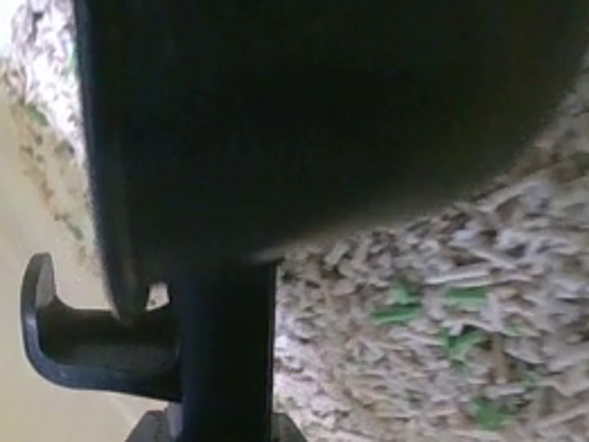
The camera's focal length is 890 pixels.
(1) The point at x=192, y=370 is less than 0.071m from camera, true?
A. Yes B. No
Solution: B
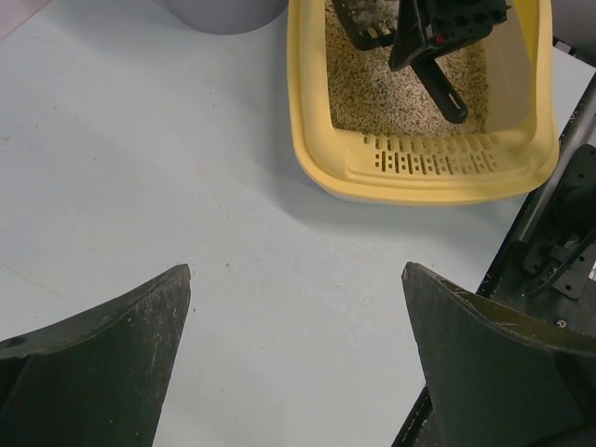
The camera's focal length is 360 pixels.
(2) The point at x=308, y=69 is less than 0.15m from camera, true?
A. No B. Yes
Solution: A
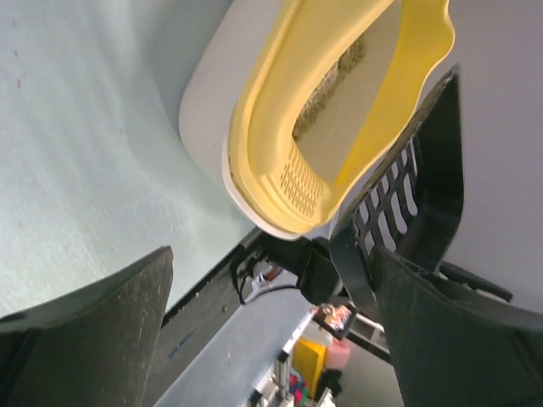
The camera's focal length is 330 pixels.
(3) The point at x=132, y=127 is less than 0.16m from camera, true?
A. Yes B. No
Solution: B
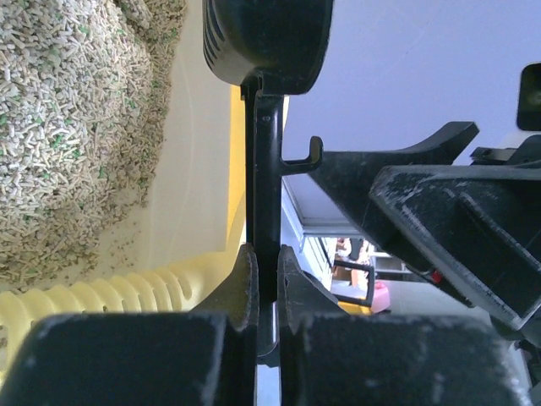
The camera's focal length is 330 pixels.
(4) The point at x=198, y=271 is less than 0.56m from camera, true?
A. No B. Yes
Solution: B
